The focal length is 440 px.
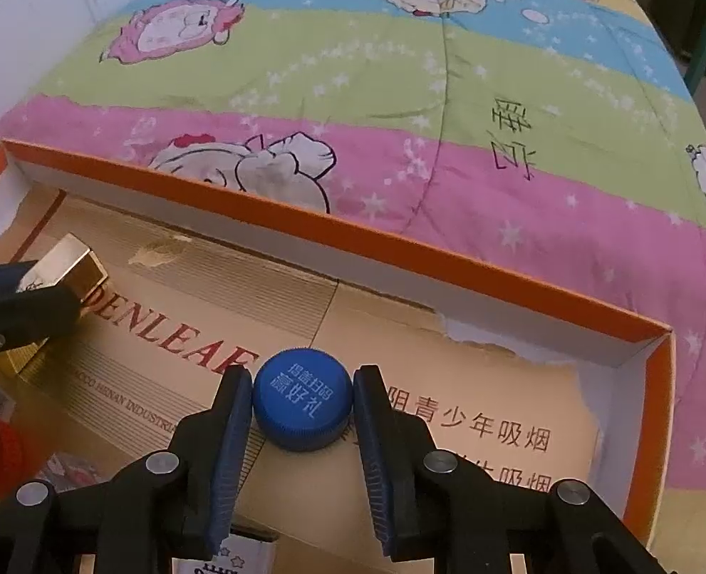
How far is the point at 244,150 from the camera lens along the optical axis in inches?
7.46

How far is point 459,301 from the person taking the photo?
0.14 metres

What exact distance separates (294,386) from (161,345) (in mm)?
55

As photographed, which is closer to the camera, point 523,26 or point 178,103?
point 178,103

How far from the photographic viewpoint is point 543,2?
0.29 meters

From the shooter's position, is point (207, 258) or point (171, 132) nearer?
point (207, 258)

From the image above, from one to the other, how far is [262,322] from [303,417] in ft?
0.14

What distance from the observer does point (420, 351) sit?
0.14m

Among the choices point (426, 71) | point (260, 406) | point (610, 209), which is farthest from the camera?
point (426, 71)

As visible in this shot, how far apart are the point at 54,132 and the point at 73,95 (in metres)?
0.04

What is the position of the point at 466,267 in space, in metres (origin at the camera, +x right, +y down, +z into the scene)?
(0.033, -0.006, 0.127)

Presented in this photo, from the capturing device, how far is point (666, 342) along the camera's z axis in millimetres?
110

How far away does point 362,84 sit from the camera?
0.22m

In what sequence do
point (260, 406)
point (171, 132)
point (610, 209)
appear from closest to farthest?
point (260, 406) → point (610, 209) → point (171, 132)

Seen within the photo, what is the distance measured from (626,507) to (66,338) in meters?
0.20

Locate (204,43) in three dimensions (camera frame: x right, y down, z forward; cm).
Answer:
(-9.6, -16.3, 25.0)

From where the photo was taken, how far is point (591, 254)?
164mm

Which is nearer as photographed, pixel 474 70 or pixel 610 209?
pixel 610 209

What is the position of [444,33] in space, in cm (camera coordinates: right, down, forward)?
(6.4, -16.3, 24.9)

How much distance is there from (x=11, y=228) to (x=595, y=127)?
0.32 meters

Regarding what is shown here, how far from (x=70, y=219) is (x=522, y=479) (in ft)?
0.70

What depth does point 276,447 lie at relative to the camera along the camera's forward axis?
12.7 cm

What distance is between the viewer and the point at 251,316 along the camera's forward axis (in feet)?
0.49
